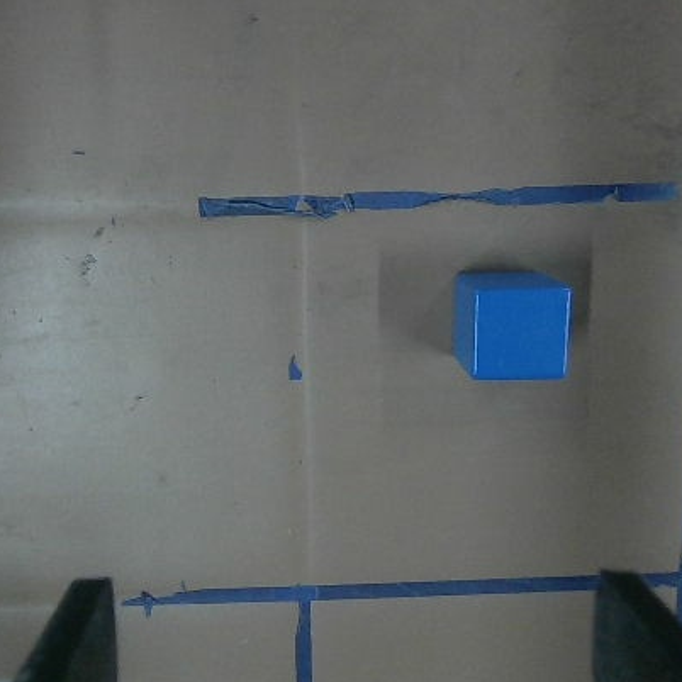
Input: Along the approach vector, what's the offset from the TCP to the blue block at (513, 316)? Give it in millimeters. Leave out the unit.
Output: 245
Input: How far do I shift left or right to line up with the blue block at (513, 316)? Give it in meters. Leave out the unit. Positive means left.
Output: -0.100
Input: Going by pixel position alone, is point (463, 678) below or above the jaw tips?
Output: below
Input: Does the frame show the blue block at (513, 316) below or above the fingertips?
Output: above
